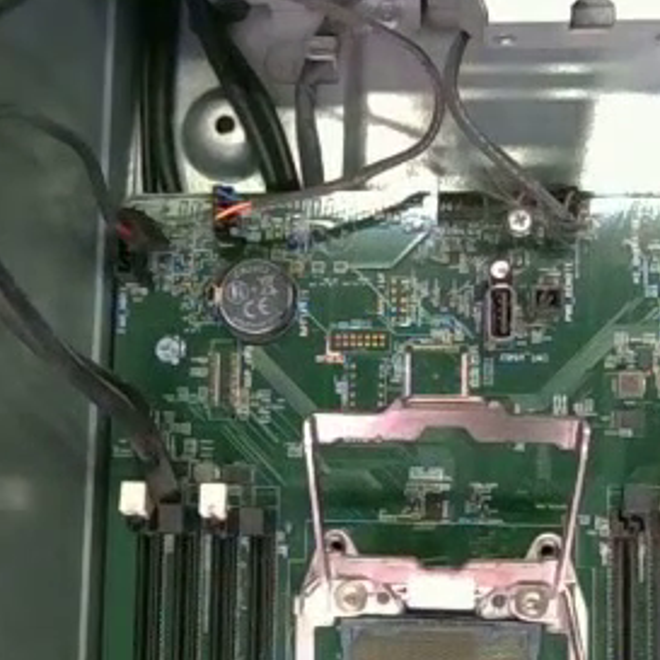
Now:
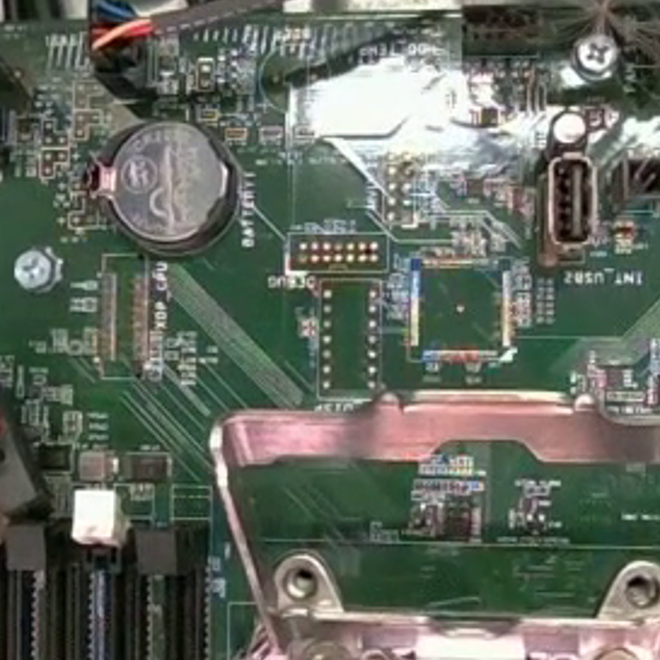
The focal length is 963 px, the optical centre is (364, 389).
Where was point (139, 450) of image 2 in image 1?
[233, 464]
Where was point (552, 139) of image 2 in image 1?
[490, 275]
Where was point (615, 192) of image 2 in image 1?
[529, 306]
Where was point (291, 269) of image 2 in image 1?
[330, 351]
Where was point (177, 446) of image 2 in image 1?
[258, 461]
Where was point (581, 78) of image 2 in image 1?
[510, 235]
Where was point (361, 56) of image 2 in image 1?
[375, 220]
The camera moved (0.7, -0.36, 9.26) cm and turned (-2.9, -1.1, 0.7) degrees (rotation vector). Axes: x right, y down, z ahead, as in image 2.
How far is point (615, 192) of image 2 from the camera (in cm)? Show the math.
Same point in image 1: (529, 306)
Lens distortion: small
Without the rotation = (529, 306) rotated by (2.9, 1.1, -0.7) degrees = (548, 254)
Disparity in x = 548 - 615 = -67 px
Pixels from centre = 548 - 364 = 184 px
Depth = (focal length · move right - pixels from centre · move ahead) / disparity = (963 · 0.7 - 184 · 9.26) / (-67) = (674.1 - 1703.84) / (-67) = -1029.74 / (-67) = 15.4 cm
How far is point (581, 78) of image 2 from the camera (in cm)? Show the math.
Same point in image 1: (510, 235)
Lens distortion: small
Without the rotation = (510, 235) rotated by (2.9, 1.1, -0.7) degrees = (528, 182)
Disparity in y = 182 - 78 = 104 px
Pixels from centre = 182 - 389 = -207 px
Depth = (focal length · move down - pixels from centre · move ahead) / disparity = (963 · (-0.36) - (-207) · 9.26) / 104 = (-346.68 - (-1916.82)) / 104 = 1570.14 / 104 = 15.1 cm
